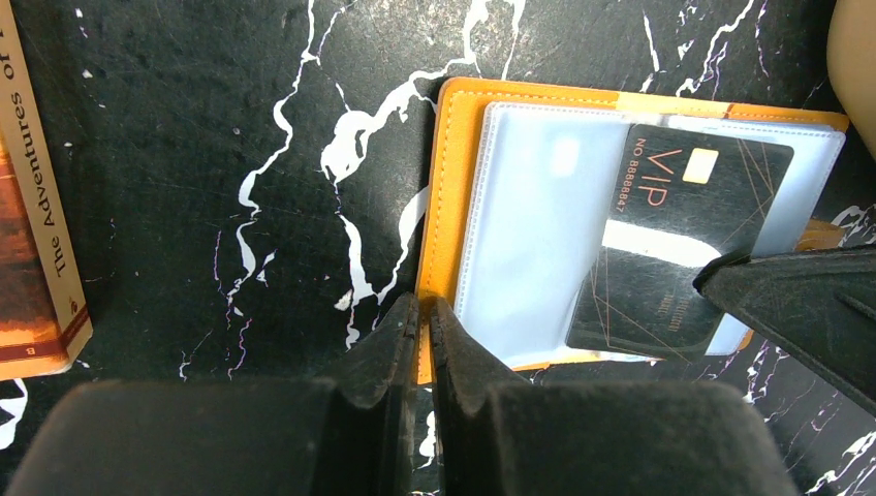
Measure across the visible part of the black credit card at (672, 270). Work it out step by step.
Actual span: about 8.1 cm
Endpoints: (647, 354), (713, 136)
Span in pixels = sqrt((713 - 647)^2 + (354 - 136)^2) = 228 px
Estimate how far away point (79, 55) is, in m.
0.099
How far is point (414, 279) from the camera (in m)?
0.147
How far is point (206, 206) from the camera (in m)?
0.120
